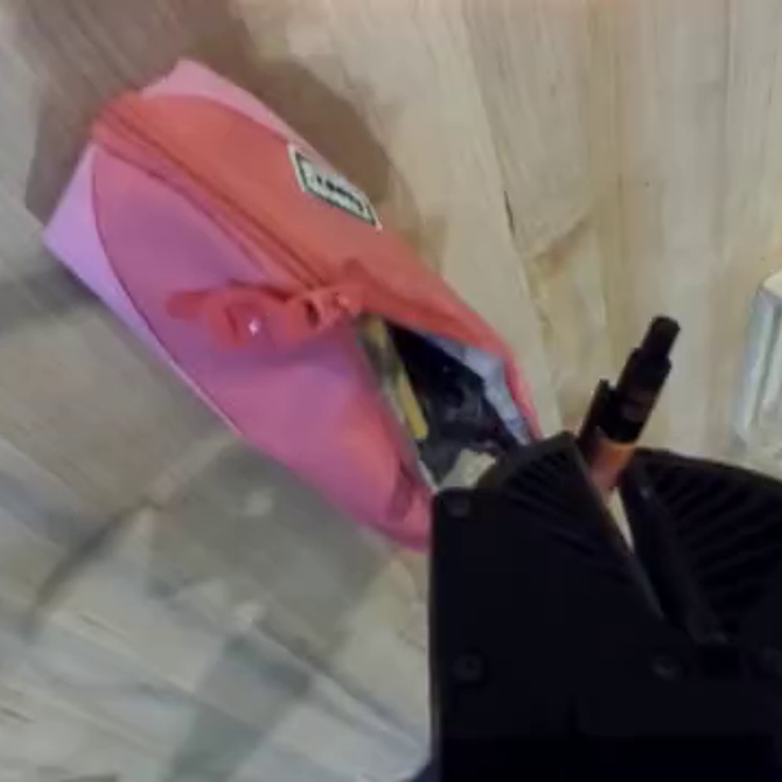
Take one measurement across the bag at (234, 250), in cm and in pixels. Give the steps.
Real size ~ 14.1 cm
Edge pixels: (99, 115), (400, 416)
Apparent size = sqrt((400 - 99)**2 + (416 - 115)**2) = 426 px
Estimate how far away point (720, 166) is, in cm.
44.2
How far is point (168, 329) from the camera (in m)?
0.260
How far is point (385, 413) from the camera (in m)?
0.290
